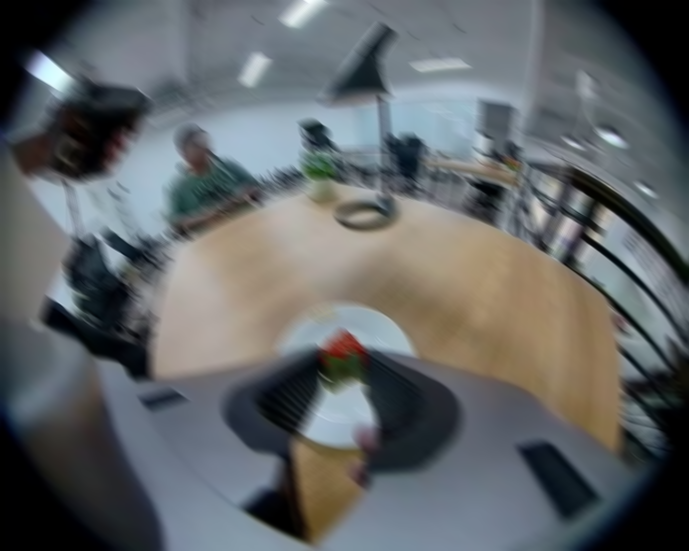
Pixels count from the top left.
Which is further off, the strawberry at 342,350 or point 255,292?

point 255,292

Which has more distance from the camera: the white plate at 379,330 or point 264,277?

point 264,277

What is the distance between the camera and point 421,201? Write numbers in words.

nineteen inches

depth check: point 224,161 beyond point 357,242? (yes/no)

yes

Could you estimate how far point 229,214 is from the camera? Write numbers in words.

thirty-four inches

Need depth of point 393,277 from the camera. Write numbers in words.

ten inches

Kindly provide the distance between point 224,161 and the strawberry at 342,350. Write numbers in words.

fifty inches

